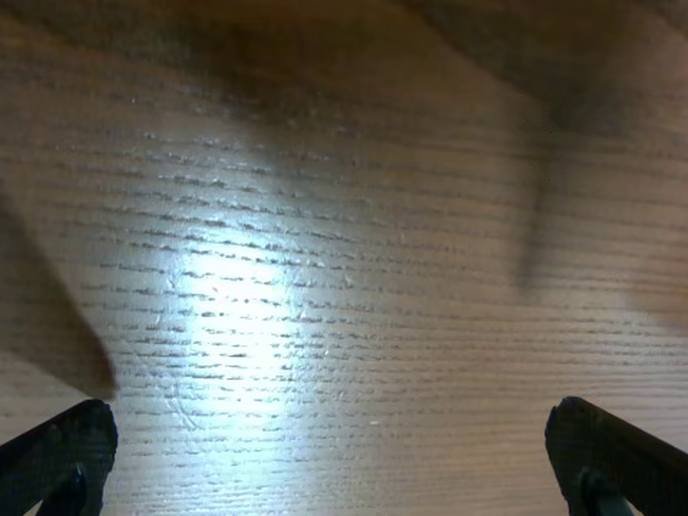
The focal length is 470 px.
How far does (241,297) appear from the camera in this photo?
9.4 cm

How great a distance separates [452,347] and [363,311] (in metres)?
0.028

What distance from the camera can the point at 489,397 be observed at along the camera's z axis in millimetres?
131

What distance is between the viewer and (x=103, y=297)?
0.087 m

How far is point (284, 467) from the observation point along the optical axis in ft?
0.415

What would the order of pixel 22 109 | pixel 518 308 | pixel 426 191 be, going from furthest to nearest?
pixel 518 308 > pixel 426 191 > pixel 22 109

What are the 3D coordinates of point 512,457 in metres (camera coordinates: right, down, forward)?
(0.054, 0.065, 0.151)

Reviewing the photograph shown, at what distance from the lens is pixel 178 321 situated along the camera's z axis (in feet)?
0.307

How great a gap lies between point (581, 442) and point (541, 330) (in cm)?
3.9

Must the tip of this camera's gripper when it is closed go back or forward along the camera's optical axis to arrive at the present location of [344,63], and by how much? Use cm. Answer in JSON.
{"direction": "back", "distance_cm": 2.0}

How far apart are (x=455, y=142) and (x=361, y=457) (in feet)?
0.301

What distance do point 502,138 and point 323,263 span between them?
0.042m

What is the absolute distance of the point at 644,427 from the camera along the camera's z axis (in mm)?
160

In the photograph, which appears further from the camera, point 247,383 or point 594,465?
point 247,383

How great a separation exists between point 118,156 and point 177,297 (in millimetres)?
29

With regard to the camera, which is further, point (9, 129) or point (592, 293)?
point (592, 293)

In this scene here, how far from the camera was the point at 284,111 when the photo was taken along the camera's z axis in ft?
0.252

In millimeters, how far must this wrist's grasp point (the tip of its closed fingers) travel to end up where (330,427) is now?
29

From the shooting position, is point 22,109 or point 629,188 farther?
point 629,188

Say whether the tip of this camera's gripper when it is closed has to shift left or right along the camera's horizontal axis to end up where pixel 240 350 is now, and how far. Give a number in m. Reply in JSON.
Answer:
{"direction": "left", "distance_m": 0.020}

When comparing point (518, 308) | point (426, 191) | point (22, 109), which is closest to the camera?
point (22, 109)

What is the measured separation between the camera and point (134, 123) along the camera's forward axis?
72mm

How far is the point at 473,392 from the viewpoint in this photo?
12.8 cm

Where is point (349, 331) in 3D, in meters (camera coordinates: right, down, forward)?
(0.001, 0.017, 0.106)

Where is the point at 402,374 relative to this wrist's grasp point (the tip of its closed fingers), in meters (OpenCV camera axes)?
(0.018, -0.005, 0.022)

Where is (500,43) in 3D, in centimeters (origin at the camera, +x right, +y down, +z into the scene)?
(2.7, -3.6, 7.9)

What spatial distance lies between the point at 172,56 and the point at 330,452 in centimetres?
10.4
